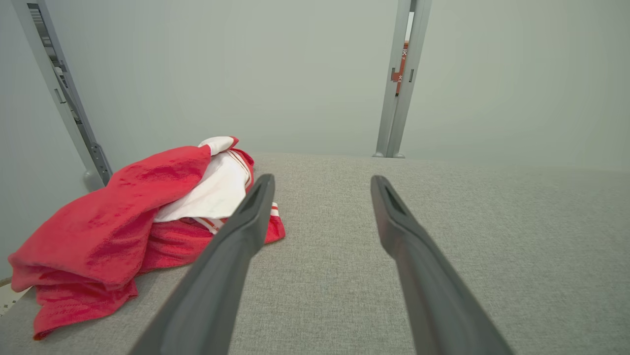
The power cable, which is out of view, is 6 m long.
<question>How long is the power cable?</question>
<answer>The power cable is 6 m long.</answer>
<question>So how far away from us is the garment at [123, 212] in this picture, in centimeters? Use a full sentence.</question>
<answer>The garment at [123, 212] has a depth from the camera of 21.0 cm.</answer>
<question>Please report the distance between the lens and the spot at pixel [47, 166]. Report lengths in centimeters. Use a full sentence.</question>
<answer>The distance between the camera and the spot at pixel [47, 166] comes out to 51.6 cm.</answer>
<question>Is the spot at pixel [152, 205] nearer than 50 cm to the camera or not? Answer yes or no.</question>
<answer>yes</answer>
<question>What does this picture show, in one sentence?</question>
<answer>It shows a robot gripper's two fingers over a grey textured surface, with a heap of red and white fabric to the left and pale panels behind.</answer>
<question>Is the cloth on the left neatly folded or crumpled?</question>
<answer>Loosely crumpled</answer>
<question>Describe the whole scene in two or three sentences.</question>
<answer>A crumpled red and white cloth lies on the left side of a grey, fabric-like surface. Pale panels with metal posts stand behind it and to the left. Two dark grey gripper fingers reach in from the bottom of the view.</answer>
